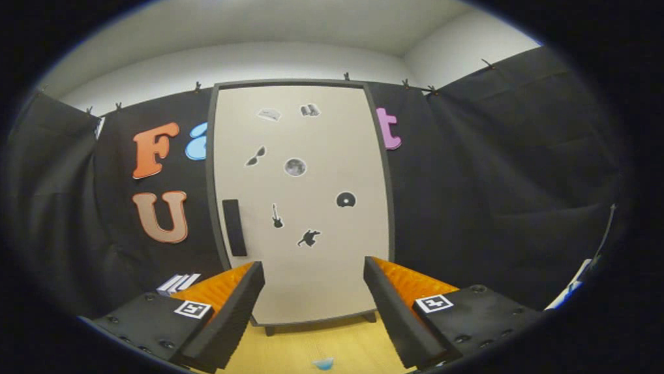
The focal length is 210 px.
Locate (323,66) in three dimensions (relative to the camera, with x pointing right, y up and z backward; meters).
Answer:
(-0.048, 1.383, -1.817)

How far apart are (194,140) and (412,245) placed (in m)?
1.253

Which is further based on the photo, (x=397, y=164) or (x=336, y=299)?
(x=397, y=164)

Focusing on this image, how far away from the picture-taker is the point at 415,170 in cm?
111.5

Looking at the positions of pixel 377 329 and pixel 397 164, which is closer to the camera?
pixel 377 329

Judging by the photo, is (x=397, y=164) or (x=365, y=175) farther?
(x=397, y=164)

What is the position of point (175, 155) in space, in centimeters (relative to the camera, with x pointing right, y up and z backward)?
(-71.5, 17.5, -78.1)

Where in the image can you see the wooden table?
(280, 355)

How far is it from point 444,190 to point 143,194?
157.8cm

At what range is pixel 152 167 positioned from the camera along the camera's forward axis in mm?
738

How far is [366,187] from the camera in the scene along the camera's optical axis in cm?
45.9

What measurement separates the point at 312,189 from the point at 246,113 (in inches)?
9.19

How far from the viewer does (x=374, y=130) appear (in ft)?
1.566

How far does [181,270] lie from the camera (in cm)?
71.5

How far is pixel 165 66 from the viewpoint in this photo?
50.35 inches

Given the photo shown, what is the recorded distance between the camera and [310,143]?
0.432 m

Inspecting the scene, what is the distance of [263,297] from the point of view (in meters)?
0.408

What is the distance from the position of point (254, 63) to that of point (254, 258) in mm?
2004
